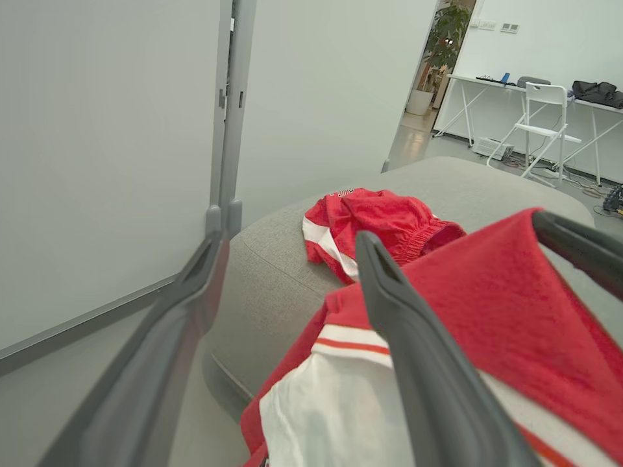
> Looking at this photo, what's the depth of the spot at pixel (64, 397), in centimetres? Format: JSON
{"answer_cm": 50.6}
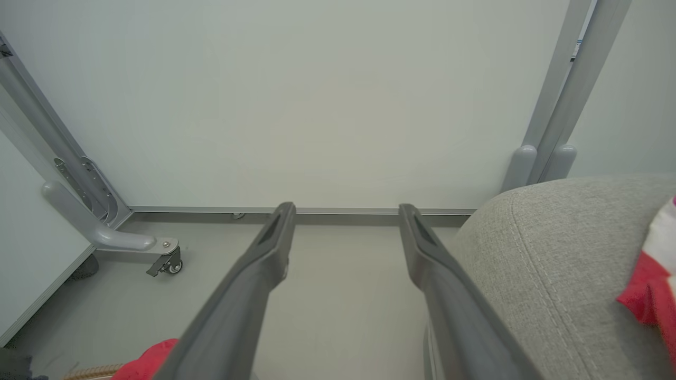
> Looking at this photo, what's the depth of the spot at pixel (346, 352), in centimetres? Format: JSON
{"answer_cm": 43.4}
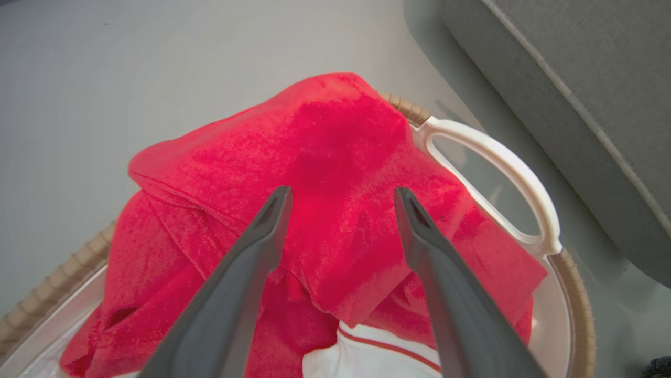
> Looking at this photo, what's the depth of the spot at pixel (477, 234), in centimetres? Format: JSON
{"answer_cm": 14.4}
